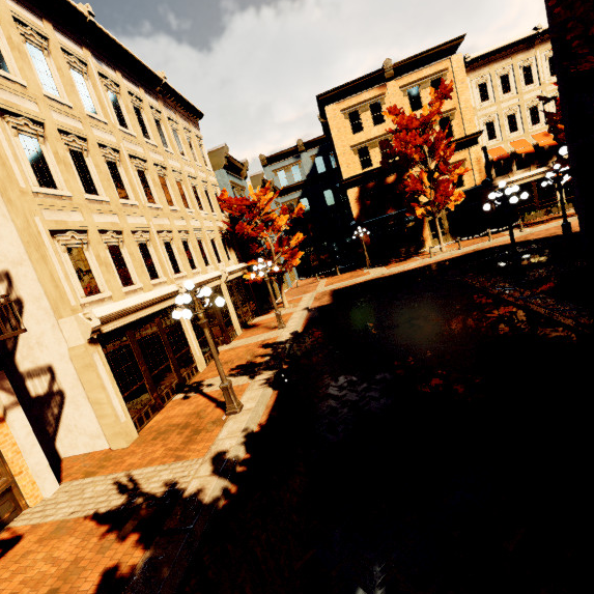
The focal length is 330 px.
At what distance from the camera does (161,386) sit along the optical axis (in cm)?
1097

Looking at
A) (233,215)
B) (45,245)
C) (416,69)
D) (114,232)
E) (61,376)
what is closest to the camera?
(45,245)

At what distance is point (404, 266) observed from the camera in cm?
2449

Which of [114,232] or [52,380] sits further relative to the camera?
[114,232]

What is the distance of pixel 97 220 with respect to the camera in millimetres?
10105

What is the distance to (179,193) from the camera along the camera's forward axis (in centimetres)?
1602

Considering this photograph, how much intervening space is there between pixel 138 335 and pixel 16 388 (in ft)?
11.2

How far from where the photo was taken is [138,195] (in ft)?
41.1

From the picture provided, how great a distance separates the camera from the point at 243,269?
21.7 metres

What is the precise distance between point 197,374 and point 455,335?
955cm

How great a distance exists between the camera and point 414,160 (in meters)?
24.8

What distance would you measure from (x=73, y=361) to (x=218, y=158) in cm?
1742

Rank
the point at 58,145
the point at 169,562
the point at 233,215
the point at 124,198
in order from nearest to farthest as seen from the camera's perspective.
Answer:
the point at 169,562 < the point at 58,145 < the point at 124,198 < the point at 233,215

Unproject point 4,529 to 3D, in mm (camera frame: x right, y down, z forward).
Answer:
(-6094, 4835, 6523)

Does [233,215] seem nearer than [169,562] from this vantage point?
No

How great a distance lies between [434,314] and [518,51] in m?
27.1

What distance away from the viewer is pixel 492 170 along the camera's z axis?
28665mm

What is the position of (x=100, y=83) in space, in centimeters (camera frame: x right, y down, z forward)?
(-722, -779, 1217)

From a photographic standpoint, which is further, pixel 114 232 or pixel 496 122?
pixel 496 122

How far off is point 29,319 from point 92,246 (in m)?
2.61

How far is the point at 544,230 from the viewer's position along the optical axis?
22277 mm

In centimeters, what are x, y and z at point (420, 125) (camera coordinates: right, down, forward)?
(869, -1210, 2433)

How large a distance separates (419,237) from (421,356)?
23.2 m
